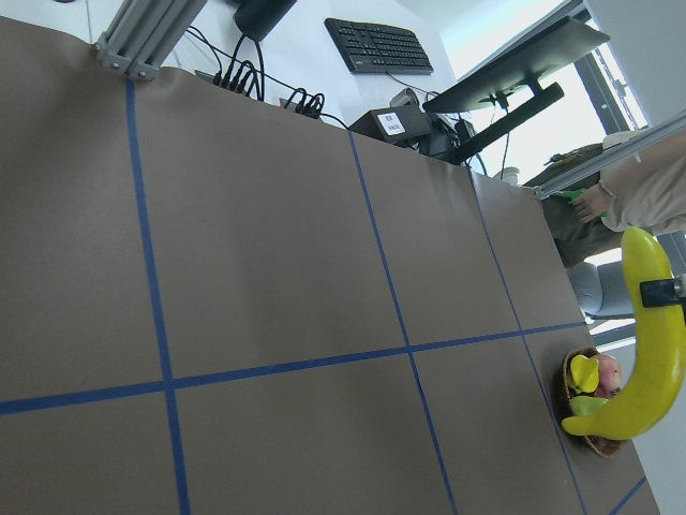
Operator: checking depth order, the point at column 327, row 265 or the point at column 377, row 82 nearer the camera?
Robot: The point at column 327, row 265
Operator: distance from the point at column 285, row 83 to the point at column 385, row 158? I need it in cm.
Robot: Approximately 25 centimeters
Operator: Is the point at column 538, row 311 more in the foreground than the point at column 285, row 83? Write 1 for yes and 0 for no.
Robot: 0
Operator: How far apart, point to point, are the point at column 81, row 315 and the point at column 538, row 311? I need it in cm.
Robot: Approximately 98 centimeters
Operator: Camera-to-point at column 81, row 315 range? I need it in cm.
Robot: Approximately 45 centimeters
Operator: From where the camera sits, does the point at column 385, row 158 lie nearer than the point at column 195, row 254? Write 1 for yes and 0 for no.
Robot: 0
